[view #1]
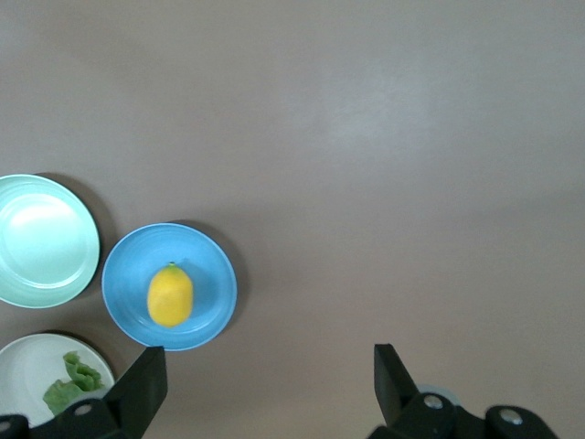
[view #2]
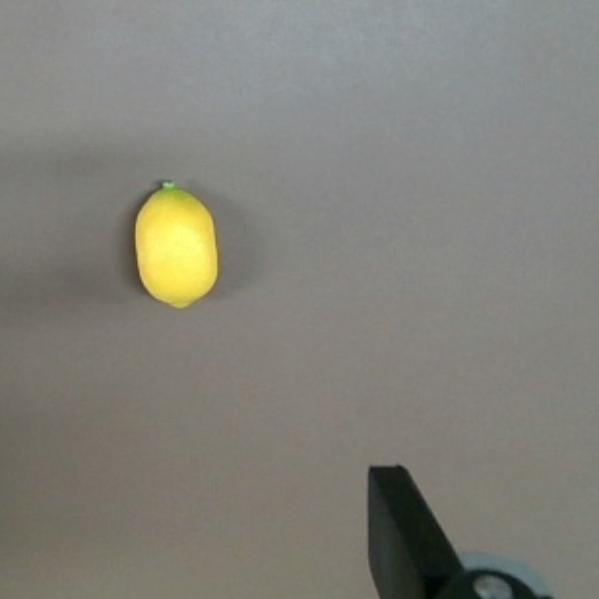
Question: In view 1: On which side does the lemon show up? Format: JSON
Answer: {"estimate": "left"}

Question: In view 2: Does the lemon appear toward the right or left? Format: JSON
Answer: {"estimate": "left"}

